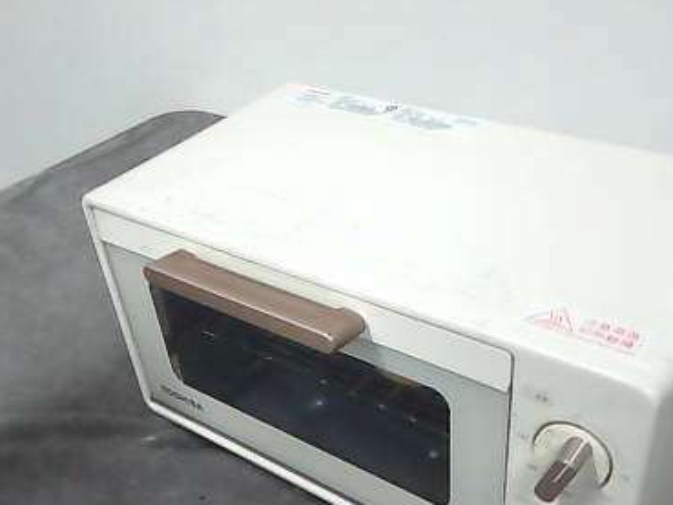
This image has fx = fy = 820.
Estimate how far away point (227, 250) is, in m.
0.448
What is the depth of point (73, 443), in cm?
63.4
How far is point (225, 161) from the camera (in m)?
0.527
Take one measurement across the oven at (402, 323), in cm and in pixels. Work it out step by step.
Actual span: about 26.9 cm
Edge pixels: (314, 493), (506, 126)
Span in the image = sqrt((506 - 314)^2 + (493 - 126)^2) = 414 px
